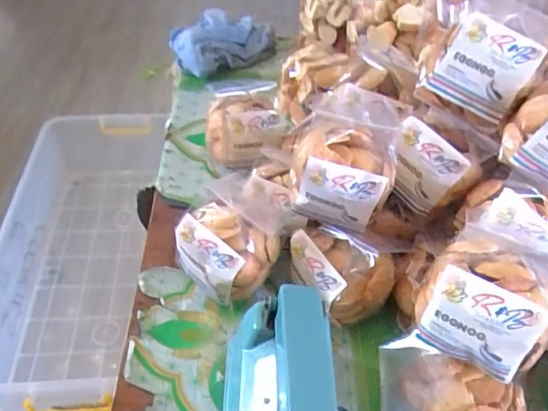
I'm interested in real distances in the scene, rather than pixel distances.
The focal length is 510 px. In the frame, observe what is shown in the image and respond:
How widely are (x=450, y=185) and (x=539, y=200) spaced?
7.3 centimetres

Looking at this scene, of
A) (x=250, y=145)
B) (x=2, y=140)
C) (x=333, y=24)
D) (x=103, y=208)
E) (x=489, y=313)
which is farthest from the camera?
(x=2, y=140)

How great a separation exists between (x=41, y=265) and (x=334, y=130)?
1.047 meters

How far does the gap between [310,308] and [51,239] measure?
44.47 inches

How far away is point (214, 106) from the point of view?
2.135 feet

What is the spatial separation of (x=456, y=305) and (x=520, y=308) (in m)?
0.040

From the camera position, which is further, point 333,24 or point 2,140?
point 2,140

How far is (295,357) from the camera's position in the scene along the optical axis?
0.371 m

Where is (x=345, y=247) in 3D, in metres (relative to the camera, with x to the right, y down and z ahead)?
(0.066, 0.039, 0.472)

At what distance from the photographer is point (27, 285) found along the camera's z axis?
117.6 cm

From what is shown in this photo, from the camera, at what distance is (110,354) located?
1.113m

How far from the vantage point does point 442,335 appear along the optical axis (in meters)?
0.384

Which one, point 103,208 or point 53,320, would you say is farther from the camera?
point 103,208

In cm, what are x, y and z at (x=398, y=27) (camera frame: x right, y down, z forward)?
(16.3, -23.5, 68.1)

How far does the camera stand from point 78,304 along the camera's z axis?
120.7cm

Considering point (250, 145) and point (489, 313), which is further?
point (250, 145)

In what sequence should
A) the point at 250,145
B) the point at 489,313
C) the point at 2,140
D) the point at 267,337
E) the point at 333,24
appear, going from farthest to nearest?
1. the point at 2,140
2. the point at 333,24
3. the point at 250,145
4. the point at 267,337
5. the point at 489,313

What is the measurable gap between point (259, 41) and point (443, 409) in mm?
636

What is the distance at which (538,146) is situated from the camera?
1.376 feet

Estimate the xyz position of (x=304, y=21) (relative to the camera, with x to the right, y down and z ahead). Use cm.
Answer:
(4.7, -28.9, 80.7)

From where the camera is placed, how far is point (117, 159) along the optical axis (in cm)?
154.2

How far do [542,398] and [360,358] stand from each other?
16.3 centimetres

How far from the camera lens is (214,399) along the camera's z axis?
0.435 metres
